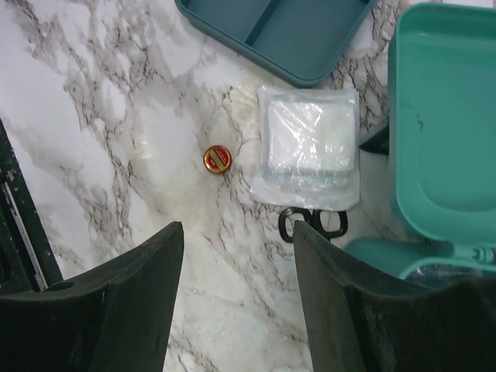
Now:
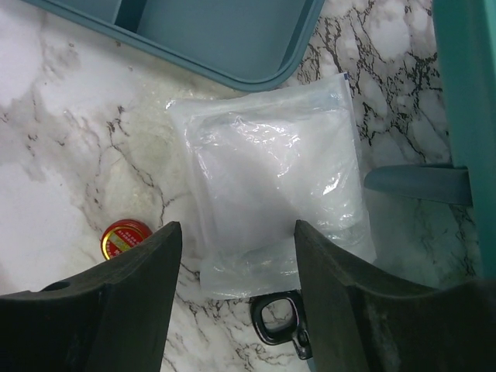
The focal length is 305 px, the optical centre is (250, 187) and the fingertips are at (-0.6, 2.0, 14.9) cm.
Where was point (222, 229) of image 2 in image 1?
[271, 160]
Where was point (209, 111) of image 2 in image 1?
[279, 93]
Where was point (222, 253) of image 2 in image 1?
[267, 172]
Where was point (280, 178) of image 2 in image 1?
[311, 133]
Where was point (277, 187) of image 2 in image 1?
[307, 138]
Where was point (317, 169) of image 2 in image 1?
[332, 132]
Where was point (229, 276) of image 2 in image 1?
[267, 190]
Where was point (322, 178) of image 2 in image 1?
[333, 137]
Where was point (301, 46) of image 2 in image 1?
[332, 65]
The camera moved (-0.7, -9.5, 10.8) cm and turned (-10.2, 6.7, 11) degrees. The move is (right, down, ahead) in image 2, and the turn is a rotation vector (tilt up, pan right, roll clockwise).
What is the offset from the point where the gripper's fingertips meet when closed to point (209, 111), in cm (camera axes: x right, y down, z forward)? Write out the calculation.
Same point in image 1: (279, 93)
Lens distortion: small
With the camera's turn undone = (279, 93) rotated by (10.2, -6.7, -11) degrees = (219, 29)
Disparity in y = 29 - 111 = -82 px
Pixels from centre = 29 - 187 = -158 px
Depth = (focal length * move down - pixels from centre * move ahead) / disparity = (305 * (-9.5) - (-158) * 10.8) / (-82) = (-2897.5 - (-1706.4)) / (-82) = -1191.1 / (-82) = 14.5 cm
Right of the camera = (x - centre x) * depth / focal length = (209 - 250) * 14.5 / 305 = -1.9 cm
Down from the camera = (y - centre y) * depth / focal length = (111 - 187) * 14.5 / 305 = -3.6 cm
From the fingertips = (right, down, depth) - fingertips = (-1.9, -3.6, 14.5) - (-0.6, 2.0, 14.9) = (-1.3, -5.6, -0.4) cm
Between the fingers? no
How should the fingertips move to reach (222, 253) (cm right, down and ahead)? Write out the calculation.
Same point in image 1: (267, 172)
Lens distortion: small
With the camera's turn undone = (267, 172) rotated by (10.2, -6.7, -11) degrees = (223, 117)
Disparity in y = 117 - 253 = -136 px
Pixels from centre = 117 - 187 = -70 px
Depth = (focal length * move down - pixels from centre * move ahead) / disparity = (305 * (-9.5) - (-70) * 10.8) / (-136) = (-2897.5 - (-756)) / (-136) = -2141.5 / (-136) = 15.7 cm
Right of the camera = (x - centre x) * depth / focal length = (222 - 250) * 15.7 / 305 = -1.4 cm
Down from the camera = (y - centre y) * depth / focal length = (253 - 187) * 15.7 / 305 = 3.4 cm
From the fingertips = (right, down, depth) - fingertips = (-1.4, 3.4, 15.7) - (-0.6, 2.0, 14.9) = (-0.8, 1.4, 0.8) cm
Between the fingers? maybe
